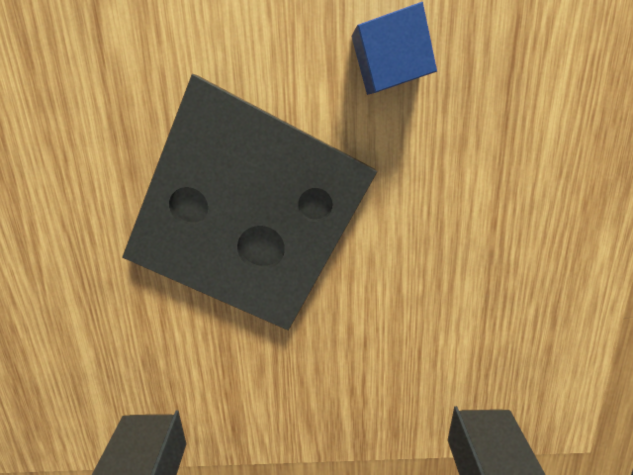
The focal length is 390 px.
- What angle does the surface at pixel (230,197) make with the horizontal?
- 0 deg.
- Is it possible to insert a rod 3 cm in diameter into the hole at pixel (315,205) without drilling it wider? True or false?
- False.
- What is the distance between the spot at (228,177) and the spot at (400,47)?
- 10 cm.
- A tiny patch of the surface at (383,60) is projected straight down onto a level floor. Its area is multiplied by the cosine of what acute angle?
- 0 deg.
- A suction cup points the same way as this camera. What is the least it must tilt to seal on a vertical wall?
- 71 deg.
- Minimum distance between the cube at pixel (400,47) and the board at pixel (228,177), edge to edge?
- 3 cm.
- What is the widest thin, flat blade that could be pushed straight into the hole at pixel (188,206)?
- 2 cm.
